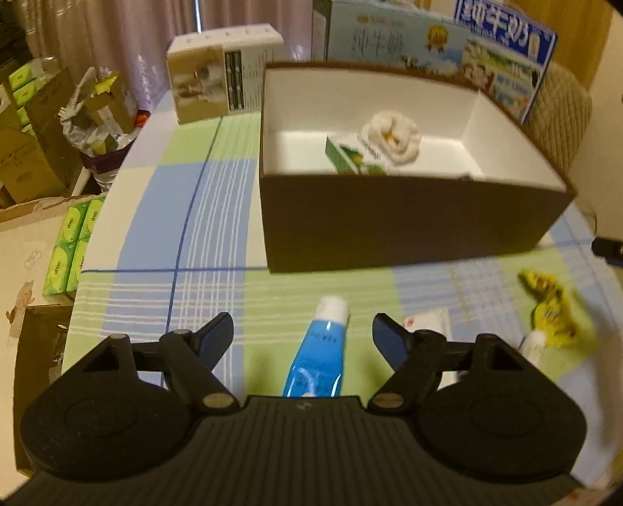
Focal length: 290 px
Jaw opening for the white cap at <331, 308>? Tell me briefly. Answer: The real width of the white cap at <331, 308> is roughly 27 millimetres.
Estimate depth: the white cap at <331, 308>. Tell me briefly. Answer: The estimated depth of the white cap at <331, 308> from the camera is 234 millimetres.
